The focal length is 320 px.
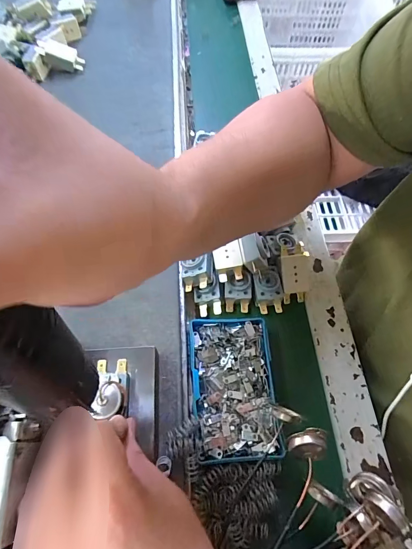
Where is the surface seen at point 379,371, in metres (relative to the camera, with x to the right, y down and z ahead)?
(0.160, 0.089, 0.299)

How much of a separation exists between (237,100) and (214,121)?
75 mm

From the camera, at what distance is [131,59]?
45.4 cm

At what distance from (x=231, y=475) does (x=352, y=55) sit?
1.031ft

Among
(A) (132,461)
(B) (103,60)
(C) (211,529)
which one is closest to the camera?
(A) (132,461)

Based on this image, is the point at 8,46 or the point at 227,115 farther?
the point at 227,115

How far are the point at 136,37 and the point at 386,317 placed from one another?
1.659 feet

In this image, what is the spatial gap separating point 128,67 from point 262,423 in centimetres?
47.3

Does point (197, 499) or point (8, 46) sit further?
point (8, 46)

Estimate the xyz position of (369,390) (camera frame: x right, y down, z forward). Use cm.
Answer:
(15.4, 10.9, 30.3)

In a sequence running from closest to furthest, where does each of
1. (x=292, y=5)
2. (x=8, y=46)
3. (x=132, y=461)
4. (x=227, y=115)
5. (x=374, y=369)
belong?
(x=132, y=461) < (x=374, y=369) < (x=8, y=46) < (x=227, y=115) < (x=292, y=5)

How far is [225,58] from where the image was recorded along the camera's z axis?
66.4 centimetres

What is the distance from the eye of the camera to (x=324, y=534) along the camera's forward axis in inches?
9.37

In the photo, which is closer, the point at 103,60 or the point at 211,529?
the point at 211,529

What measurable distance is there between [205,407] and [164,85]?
1.324 ft

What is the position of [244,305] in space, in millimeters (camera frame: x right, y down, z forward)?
(39, 31, 328)

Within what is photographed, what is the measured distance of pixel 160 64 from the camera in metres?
0.459

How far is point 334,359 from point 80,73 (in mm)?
477

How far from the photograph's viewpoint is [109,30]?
48.5cm

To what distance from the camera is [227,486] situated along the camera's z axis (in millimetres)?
240

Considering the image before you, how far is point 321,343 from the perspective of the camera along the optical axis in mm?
314

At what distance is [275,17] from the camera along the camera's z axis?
1024 millimetres

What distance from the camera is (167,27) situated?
50.5 cm
